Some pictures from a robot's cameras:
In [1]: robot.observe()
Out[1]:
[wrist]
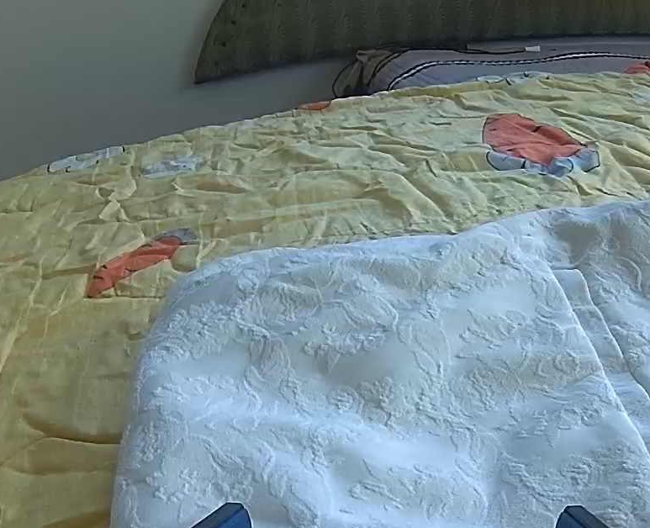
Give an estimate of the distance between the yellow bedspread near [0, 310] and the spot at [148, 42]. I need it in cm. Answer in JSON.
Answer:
{"value_cm": 122.8}
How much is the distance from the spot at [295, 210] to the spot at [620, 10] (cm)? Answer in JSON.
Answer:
{"value_cm": 147.6}
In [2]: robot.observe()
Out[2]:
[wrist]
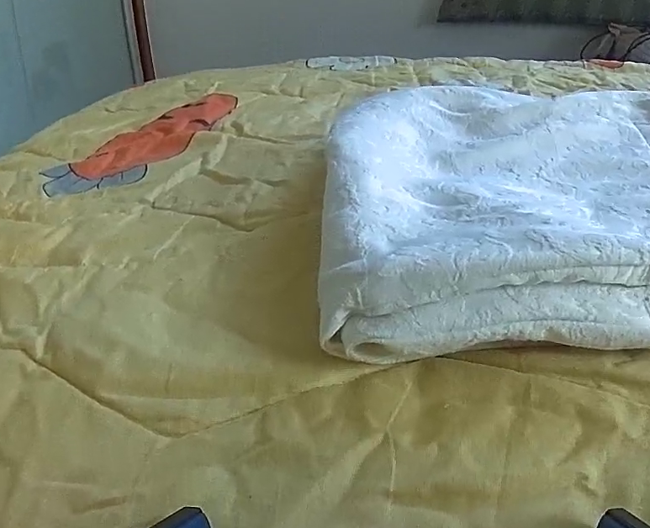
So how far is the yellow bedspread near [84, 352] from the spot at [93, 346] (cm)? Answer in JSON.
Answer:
{"value_cm": 0.4}
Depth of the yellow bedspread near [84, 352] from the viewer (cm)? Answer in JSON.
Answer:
{"value_cm": 23.0}
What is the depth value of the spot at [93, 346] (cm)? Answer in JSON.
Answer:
{"value_cm": 23.2}
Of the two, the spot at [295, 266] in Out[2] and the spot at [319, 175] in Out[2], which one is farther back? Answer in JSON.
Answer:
{"value": "spot at [319, 175] in Out[2]"}
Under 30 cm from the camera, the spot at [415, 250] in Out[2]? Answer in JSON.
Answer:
{"value": true}
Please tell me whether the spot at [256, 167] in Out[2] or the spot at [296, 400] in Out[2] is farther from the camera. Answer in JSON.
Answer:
{"value": "spot at [256, 167] in Out[2]"}
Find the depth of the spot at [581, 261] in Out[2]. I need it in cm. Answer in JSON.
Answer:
{"value_cm": 19.0}
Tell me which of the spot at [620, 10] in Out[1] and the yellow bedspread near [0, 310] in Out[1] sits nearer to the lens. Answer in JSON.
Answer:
{"value": "yellow bedspread near [0, 310] in Out[1]"}
